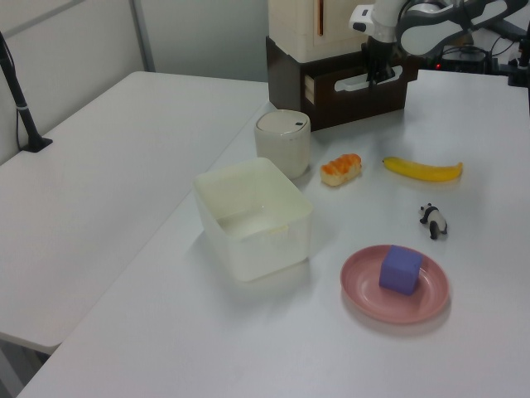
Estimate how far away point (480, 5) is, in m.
0.934
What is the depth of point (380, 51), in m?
1.207
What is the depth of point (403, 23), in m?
1.034
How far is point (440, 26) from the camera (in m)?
0.989
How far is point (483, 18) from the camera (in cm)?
95.0
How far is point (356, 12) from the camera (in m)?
1.189
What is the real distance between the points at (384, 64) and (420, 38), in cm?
22.1
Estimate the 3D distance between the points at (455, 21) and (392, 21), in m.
0.180
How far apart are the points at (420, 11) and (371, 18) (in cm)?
16.2
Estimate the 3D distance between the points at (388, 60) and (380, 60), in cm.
2.2
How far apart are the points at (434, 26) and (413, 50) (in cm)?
6.7
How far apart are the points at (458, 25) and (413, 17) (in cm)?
8.8
